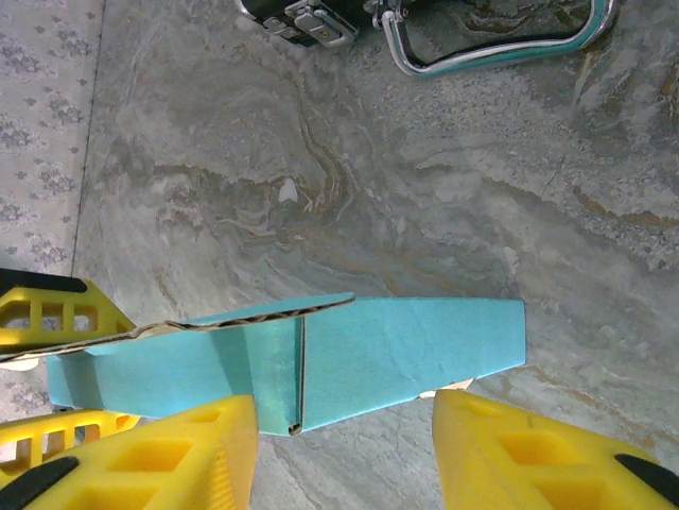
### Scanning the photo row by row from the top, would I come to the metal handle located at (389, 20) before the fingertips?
yes

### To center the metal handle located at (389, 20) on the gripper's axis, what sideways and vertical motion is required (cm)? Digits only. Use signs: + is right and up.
[+2.5, +9.1]

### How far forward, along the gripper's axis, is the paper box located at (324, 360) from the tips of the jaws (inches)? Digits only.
0.8

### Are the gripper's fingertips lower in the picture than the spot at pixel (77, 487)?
no

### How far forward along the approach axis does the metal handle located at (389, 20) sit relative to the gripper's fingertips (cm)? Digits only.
17.3

